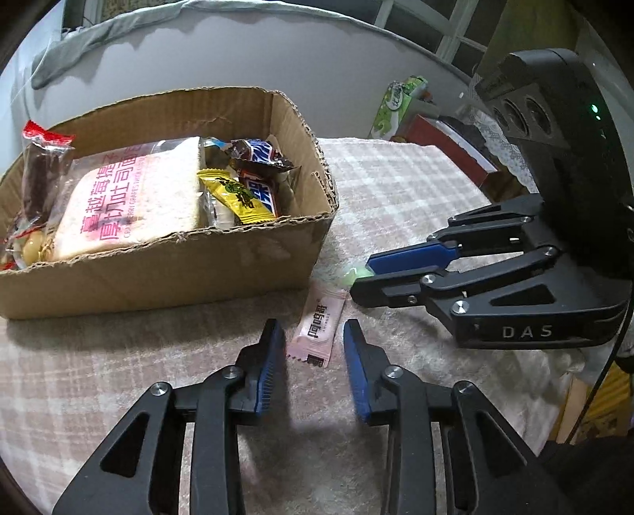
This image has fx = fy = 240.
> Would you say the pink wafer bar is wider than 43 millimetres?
No.
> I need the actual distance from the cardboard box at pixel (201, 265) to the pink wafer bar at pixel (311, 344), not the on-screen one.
Best guess: 72 millimetres.
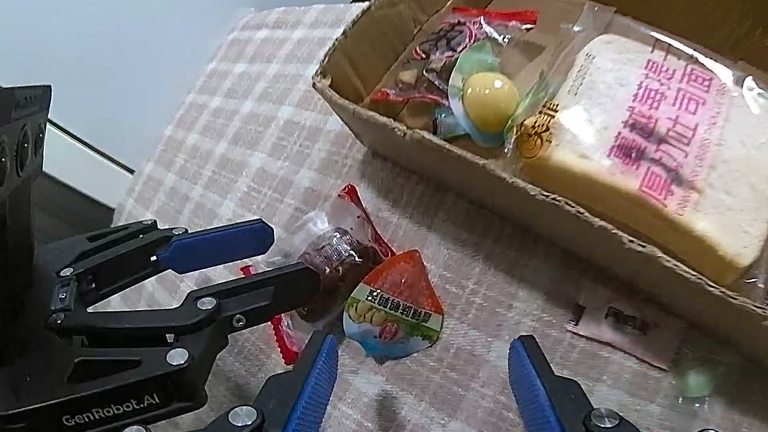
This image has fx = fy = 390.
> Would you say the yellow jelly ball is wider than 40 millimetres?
No.
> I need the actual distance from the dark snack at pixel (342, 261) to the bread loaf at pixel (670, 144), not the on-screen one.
Best guess: 139 millimetres.
